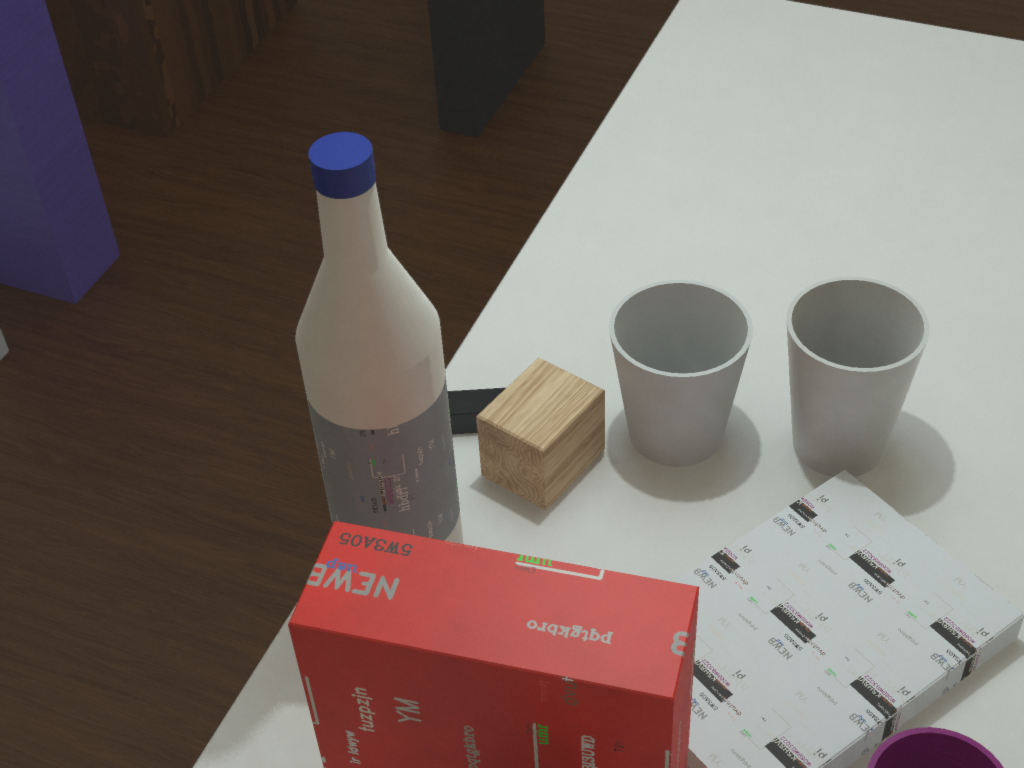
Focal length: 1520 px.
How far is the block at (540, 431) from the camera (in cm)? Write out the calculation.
Actual size ≈ 8.8 cm
Endpoints: (493, 481), (589, 382)
Size in pixels = √((589 - 493)² + (481 - 382)²) = 138 px
Distance from the camera = focal length × actual size / size in pixels = 1520 × 8.8 / 138 = 96.9 cm
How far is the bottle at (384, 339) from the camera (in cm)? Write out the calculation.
Actual size ≈ 7.4 cm
Endpoints: (297, 349), (440, 333)
Size in pixels = √((440 - 297)² + (349 - 333)²) = 144 px
Distance from the camera = focal length × actual size / size in pixels = 1520 × 7.4 / 144 = 78.1 cm
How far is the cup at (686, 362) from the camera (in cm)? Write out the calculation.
Actual size ≈ 11.5 cm
Endpoints: (671, 280), (705, 459)
Size in pixels = √((705 - 671)² + (459 - 280)²) = 182 px
Distance from the camera = focal length × actual size / size in pixels = 1520 × 11.5 / 182 = 96.0 cm
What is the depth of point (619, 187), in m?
1.174
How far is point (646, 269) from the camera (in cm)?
110.4
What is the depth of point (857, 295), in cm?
93.3
